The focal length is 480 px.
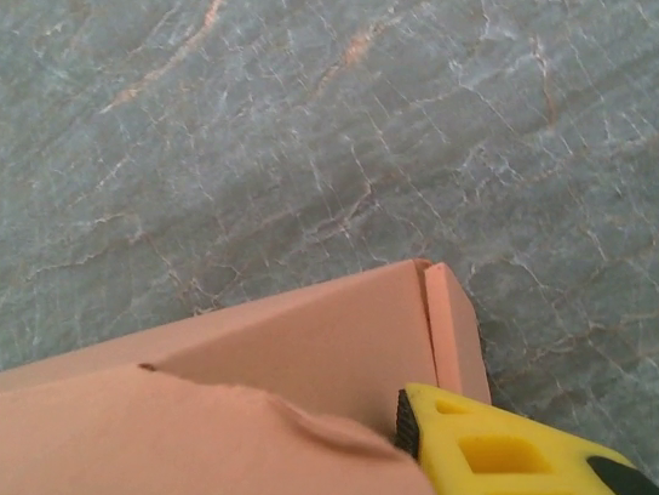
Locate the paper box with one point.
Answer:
(305, 346)

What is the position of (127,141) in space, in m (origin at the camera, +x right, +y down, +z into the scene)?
(-0.125, -0.066, 0.294)

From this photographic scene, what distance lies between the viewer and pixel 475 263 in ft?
0.588

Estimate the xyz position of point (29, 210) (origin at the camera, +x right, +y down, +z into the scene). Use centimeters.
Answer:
(-20.4, -2.5, 32.6)

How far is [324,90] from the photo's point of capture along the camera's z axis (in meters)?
0.232

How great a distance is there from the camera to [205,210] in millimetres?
251

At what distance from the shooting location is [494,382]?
0.548 feet

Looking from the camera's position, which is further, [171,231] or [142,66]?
[142,66]

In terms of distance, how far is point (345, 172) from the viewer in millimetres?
215

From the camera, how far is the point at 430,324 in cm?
14.2

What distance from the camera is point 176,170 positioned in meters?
0.267

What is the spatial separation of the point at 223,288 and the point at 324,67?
0.396ft

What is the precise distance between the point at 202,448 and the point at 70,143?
318mm

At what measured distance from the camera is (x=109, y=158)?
0.979 feet

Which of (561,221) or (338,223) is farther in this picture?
(338,223)

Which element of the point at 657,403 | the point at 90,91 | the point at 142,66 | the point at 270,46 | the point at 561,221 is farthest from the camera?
the point at 90,91

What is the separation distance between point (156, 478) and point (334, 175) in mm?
171

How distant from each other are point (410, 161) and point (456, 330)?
86mm
